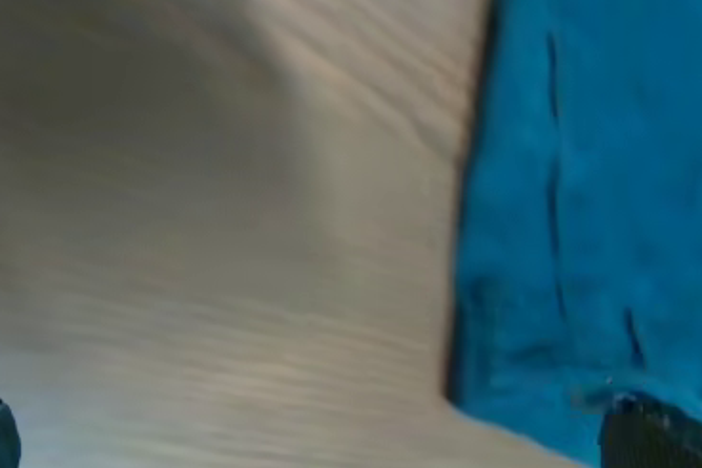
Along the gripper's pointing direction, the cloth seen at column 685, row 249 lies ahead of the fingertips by 27.3 cm.
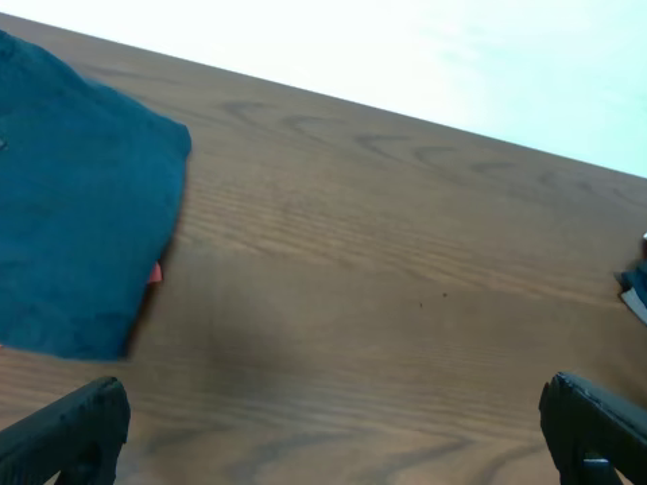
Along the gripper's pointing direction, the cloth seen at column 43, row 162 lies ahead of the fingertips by 28.4 cm.
